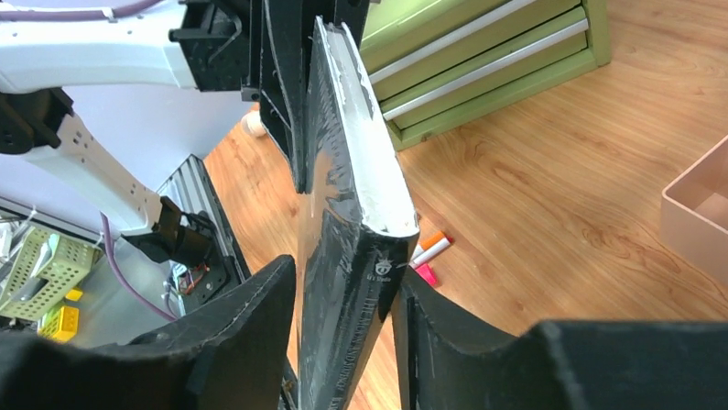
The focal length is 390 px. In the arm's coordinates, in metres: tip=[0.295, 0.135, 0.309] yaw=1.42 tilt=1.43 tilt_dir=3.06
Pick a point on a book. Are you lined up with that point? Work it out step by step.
Book: at (359, 231)
Going straight down, the gripper lands at: (507, 376)
Error right in the picture ≈ 0.029 m (measured in the arm's xy plane; from this camera angle, the point appears left of the landing spot)
Error up in the picture ≈ -0.010 m (measured in the arm's xy plane; from this camera angle, the point appears above the landing spot)
Picture right, in the arm's axes = (cos(yaw), sin(yaw)) = (cos(1.42), sin(1.42)) = (0.150, 0.989)
Picture up, in the arm's axes = (-sin(yaw), cos(yaw)) = (-0.989, 0.150)
Move = error right × picture right + error up × picture up = 0.029 × (0.150, 0.989) + (-0.010) × (-0.989, 0.150) = (0.014, 0.027) m
New position = tip + move = (0.295, 0.135) + (0.014, 0.027) = (0.309, 0.162) m
Distance to move = √(0.014² + 0.027²) = 0.030 m
Lined up (within 0.02 m)? 0.030 ≥ 0.02, so no
